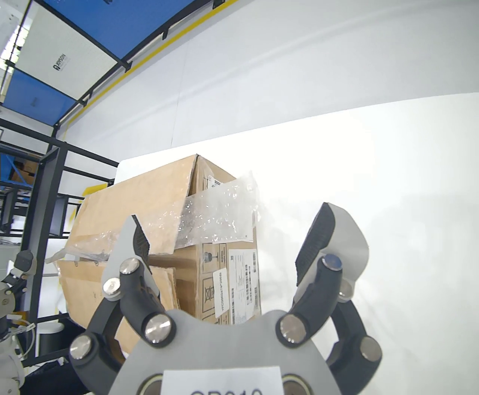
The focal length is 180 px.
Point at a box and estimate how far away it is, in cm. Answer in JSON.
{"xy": [193, 211], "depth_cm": 19.2}
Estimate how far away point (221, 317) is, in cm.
20.0
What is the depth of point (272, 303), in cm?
29.1
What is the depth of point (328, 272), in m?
0.070
